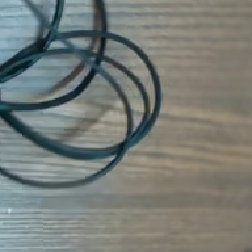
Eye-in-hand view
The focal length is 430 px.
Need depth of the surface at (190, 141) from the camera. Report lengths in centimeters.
35.9cm

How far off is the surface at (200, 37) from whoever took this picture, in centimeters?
34.6cm

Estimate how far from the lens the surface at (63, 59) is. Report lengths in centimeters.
29.7cm

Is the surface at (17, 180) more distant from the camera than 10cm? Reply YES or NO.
YES

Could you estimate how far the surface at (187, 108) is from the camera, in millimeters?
352mm

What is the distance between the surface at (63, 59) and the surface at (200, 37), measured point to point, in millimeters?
114mm

